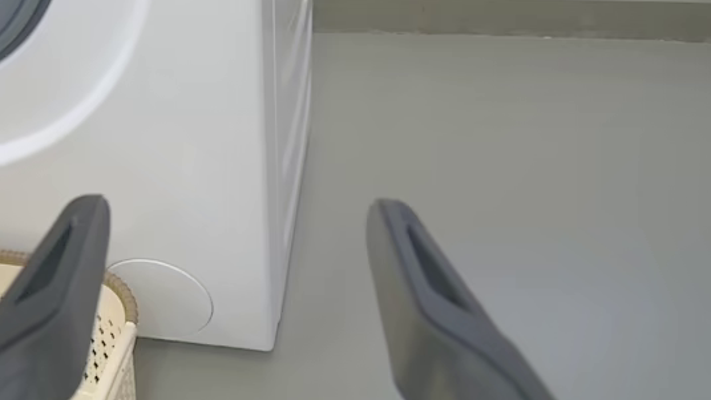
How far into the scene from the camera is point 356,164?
881 mm

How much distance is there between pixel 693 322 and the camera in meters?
0.700

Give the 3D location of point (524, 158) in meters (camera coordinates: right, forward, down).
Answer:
(0.216, 0.908, -0.057)

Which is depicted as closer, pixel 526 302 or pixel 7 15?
pixel 7 15

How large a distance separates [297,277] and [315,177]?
18.4 cm

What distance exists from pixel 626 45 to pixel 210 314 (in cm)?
93.6

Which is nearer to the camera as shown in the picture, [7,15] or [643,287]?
[7,15]

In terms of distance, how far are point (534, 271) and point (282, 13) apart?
41.1 centimetres

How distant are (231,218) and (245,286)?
7.2cm

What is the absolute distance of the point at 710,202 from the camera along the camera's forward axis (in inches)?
33.63

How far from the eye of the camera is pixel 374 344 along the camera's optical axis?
649mm

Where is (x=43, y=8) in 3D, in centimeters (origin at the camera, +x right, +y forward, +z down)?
(-22.0, 41.7, -13.5)

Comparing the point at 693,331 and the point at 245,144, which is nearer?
the point at 245,144

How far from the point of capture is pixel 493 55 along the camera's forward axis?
1.148m

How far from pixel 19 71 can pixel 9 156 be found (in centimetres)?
7.4

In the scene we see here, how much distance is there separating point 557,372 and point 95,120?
1.505 feet

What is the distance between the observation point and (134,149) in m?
0.464

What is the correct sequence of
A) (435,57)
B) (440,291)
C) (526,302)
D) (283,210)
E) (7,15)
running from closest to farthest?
(440,291) → (7,15) → (283,210) → (526,302) → (435,57)

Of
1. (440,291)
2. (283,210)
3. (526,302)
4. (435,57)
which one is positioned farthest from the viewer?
(435,57)

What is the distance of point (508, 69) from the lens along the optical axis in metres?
1.109

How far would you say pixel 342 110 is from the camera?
38.83 inches

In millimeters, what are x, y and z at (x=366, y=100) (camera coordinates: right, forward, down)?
(17, 1014, -154)

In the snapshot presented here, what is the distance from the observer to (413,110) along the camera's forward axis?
99.3 cm
